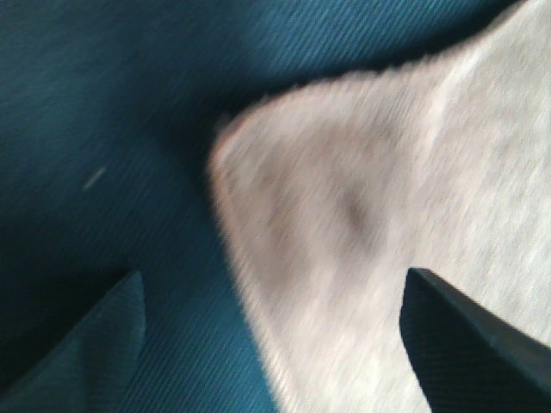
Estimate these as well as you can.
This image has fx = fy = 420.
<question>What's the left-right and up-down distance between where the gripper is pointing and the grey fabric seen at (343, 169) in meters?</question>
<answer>0.022 meters right, then 0.031 meters up</answer>
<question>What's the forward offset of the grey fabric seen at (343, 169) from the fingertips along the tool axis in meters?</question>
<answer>0.022 meters</answer>
